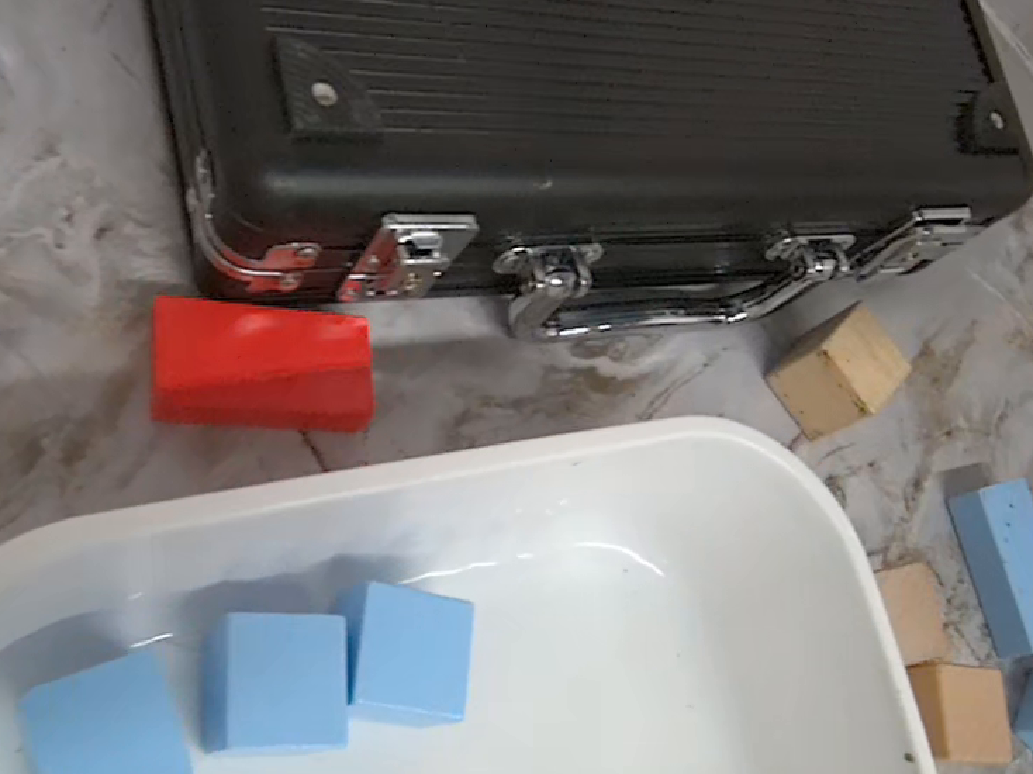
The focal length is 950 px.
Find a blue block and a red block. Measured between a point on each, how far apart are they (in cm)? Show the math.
Blue block: at (100, 721), depth: about 20.5 cm
Red block: at (241, 363), depth: about 25.4 cm
Gap in the image plane: about 8.2 cm
Depth gap = 25.4 - 20.5 = 4.9 cm
Total distance = sqrt(gap in the image plane^2 + depth gap^2) = sqrt(8.2^2 + 4.9^2) = 9.6 cm
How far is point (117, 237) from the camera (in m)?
0.264
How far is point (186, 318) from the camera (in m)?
0.251
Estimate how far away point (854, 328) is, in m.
0.329
